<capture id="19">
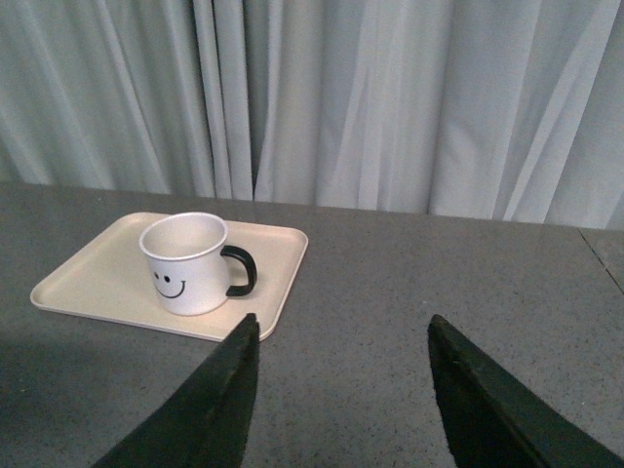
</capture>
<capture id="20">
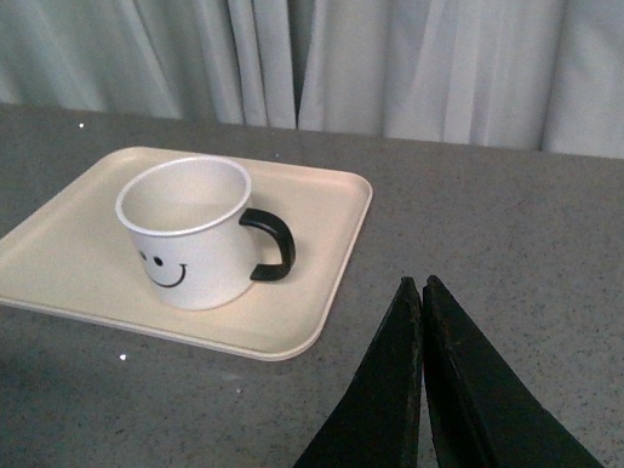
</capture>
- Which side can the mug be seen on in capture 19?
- left
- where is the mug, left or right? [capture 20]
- left
